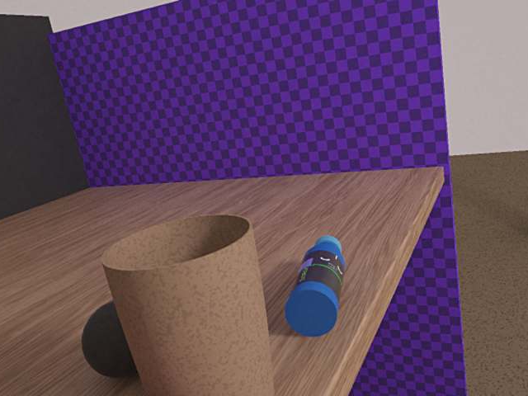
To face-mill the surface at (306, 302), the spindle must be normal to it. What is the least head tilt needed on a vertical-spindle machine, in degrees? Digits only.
90
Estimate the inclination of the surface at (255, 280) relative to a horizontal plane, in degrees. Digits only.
89
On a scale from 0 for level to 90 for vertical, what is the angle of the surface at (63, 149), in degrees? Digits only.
90
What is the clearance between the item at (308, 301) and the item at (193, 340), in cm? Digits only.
4.2
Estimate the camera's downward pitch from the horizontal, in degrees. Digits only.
14
